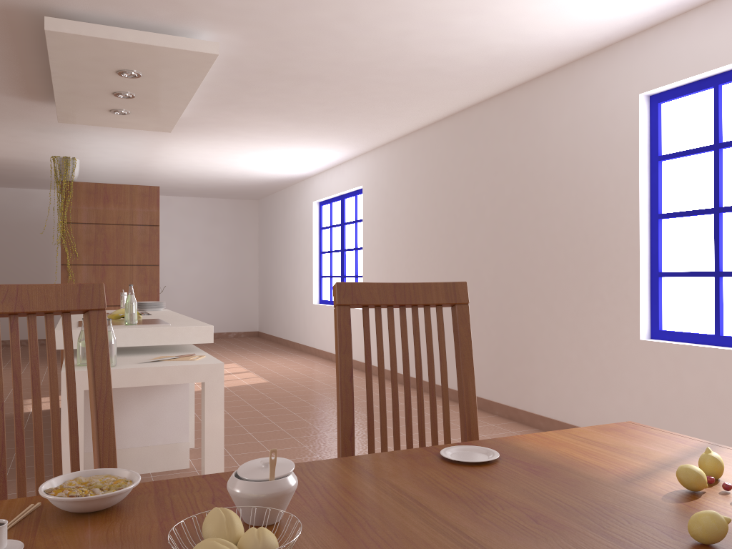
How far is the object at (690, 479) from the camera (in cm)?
98.3
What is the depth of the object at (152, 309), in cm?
536.6
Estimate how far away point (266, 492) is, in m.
0.83
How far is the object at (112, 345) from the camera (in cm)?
305.8
